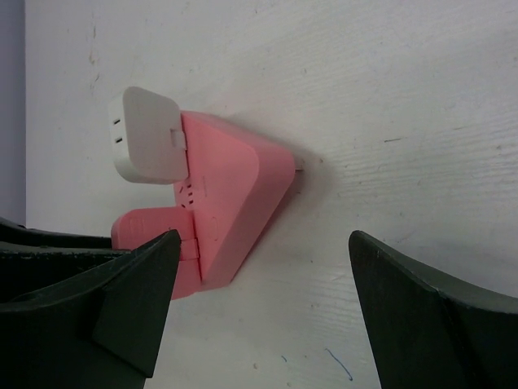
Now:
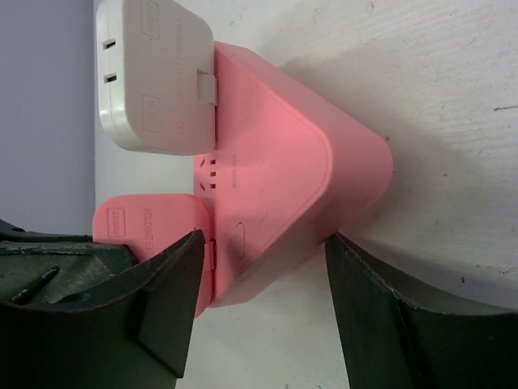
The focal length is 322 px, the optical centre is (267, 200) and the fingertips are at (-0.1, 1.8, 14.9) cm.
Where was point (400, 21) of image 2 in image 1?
[324, 83]
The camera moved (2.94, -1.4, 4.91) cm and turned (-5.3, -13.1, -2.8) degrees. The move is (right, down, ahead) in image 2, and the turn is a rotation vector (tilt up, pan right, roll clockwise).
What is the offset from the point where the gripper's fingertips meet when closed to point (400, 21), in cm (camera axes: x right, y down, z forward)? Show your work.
Same point in image 1: (324, 83)
Lens distortion: small
Without the rotation = (324, 83) rotated by (5.3, 13.1, 2.8) degrees = (416, 43)
Disparity in y = 43 - 21 = 22 px
Pixels from centre = 43 - 200 = -157 px
Depth = (focal length × move down - pixels from centre × move ahead) / disparity = (322 × (-1.4) - (-157) × 4.91) / 22 = (-450.8 - (-770.87)) / 22 = 320.07 / 22 = 14.5 cm
Right of the camera ≈ 6.1 cm
Down from the camera ≈ -8.2 cm
Offset = (right, down, depth) - fingertips = (6.1, -8.2, 14.5) - (-0.1, 1.8, 14.9) = (6.2, -10.0, -0.4) cm
Between the fingers? no
